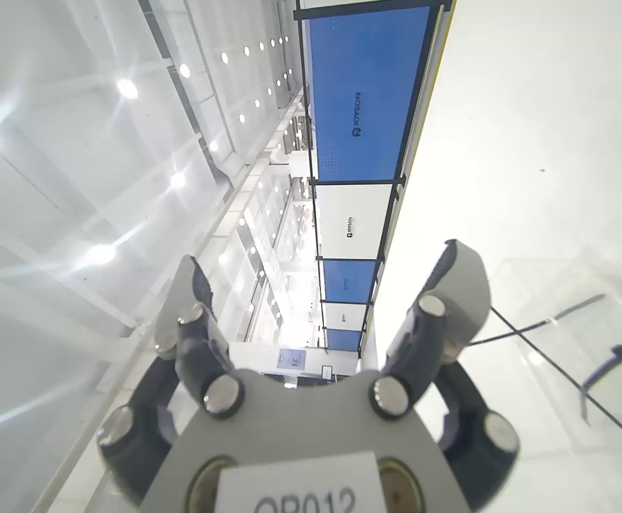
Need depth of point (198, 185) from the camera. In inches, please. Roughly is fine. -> Around 299 inches.
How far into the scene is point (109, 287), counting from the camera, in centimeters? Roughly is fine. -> About 552 centimeters from the camera.
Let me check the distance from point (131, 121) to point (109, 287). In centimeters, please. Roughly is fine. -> I'd say 423 centimeters.
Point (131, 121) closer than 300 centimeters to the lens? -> No.
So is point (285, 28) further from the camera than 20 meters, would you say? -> No.
